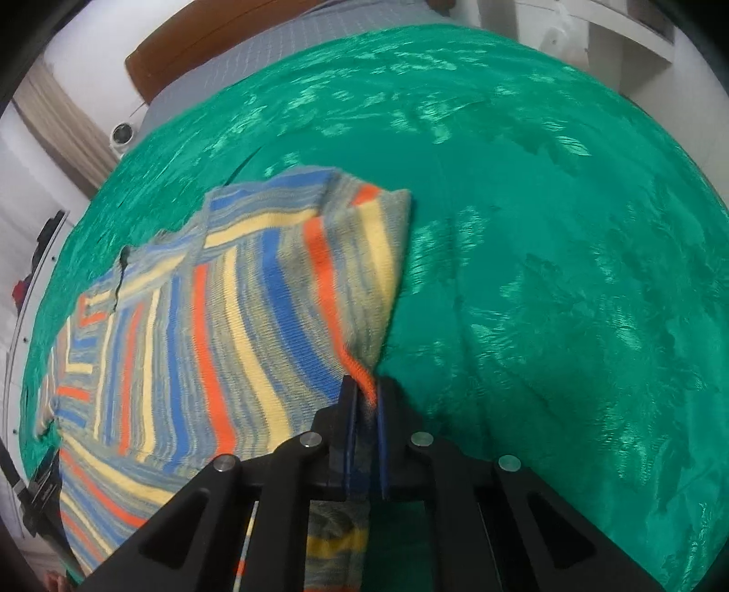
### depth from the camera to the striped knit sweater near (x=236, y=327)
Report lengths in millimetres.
116 millimetres

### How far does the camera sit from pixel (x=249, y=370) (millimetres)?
108 millimetres

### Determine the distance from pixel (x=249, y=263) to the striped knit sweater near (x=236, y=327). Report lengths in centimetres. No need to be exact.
3 centimetres

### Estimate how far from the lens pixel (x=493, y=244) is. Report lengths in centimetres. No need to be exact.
11 centimetres

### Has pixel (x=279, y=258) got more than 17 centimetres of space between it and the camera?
no

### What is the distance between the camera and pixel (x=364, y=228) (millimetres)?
118 millimetres

